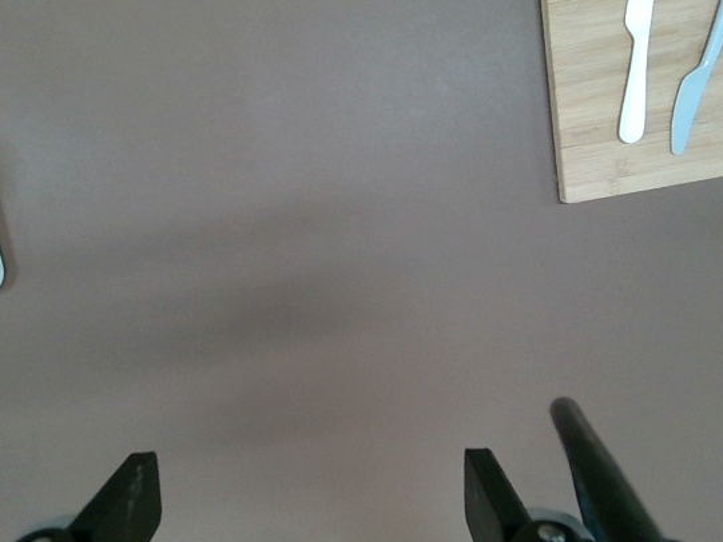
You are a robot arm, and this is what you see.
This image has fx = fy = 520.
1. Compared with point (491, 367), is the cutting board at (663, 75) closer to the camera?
yes
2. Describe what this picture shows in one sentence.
A mostly bare gray surface is seen past black gripper parts at the bottom, with a light wooden board holding a white utensil and a light blue knife in the top right corner.
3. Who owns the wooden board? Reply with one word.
Unknown
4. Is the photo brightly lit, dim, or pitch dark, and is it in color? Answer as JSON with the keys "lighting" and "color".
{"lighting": "dim", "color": true}
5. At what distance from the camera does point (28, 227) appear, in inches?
about 21.0 in
